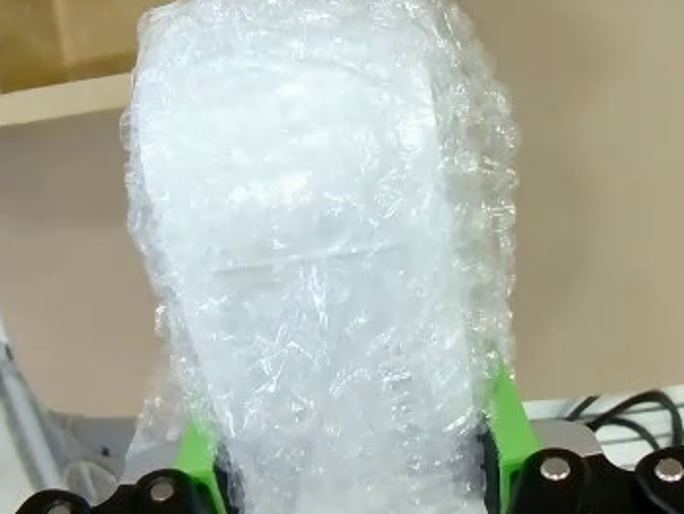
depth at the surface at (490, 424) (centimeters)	12
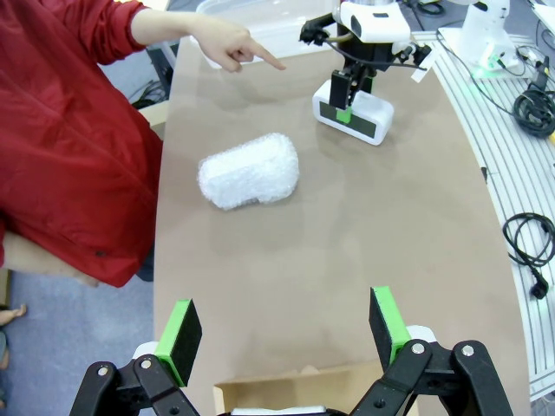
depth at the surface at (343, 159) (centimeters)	53
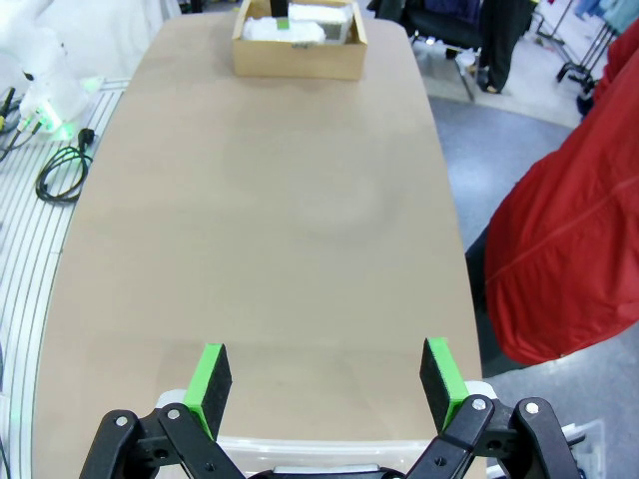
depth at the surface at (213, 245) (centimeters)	48
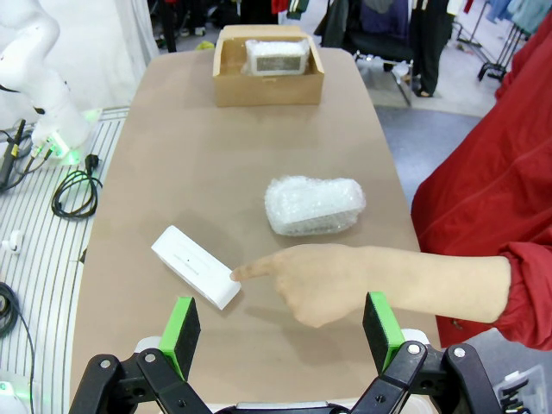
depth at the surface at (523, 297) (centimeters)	26
